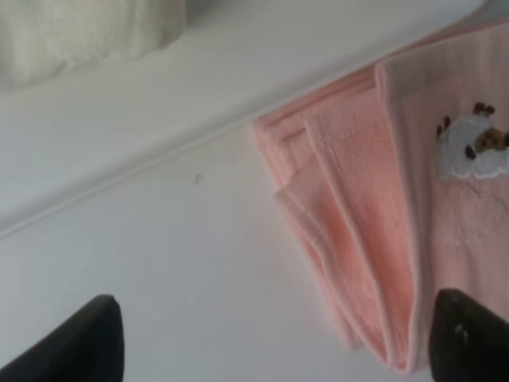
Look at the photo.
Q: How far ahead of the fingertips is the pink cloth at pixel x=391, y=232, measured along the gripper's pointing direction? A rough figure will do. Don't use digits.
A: One hundred one millimetres
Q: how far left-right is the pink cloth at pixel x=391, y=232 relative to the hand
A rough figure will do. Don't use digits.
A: Sixty millimetres to the right
